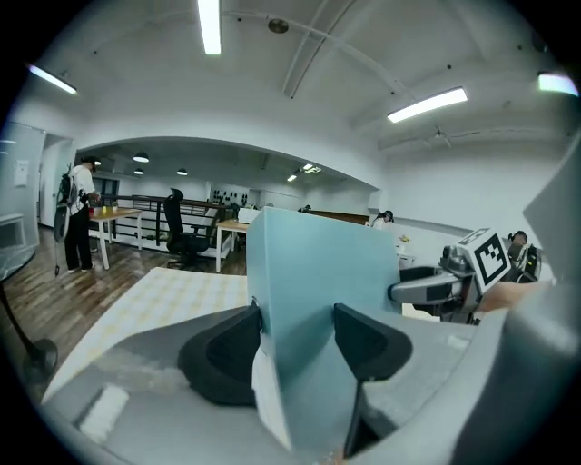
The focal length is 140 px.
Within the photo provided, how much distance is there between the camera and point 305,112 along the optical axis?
2163 millimetres

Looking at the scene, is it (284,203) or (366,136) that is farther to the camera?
(284,203)

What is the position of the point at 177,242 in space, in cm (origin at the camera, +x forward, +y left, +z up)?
(145.1, 152.8, -6.1)

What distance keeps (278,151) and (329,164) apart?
104.7cm

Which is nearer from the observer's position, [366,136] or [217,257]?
[217,257]

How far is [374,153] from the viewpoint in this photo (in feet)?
9.13

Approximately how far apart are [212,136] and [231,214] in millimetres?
1865

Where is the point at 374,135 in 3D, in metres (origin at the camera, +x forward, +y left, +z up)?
(2.577, -1.886, 2.440)

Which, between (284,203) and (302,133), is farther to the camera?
(284,203)

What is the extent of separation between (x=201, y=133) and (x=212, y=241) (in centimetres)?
208.6

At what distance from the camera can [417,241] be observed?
2316mm

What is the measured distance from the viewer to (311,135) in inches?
91.66

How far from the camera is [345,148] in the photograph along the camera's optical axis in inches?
101.40

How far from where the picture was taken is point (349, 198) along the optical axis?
434.4 cm

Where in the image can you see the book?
(318, 272)

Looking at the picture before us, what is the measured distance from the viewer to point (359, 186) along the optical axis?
3.96 m

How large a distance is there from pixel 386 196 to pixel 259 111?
3394 mm

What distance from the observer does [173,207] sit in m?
1.43
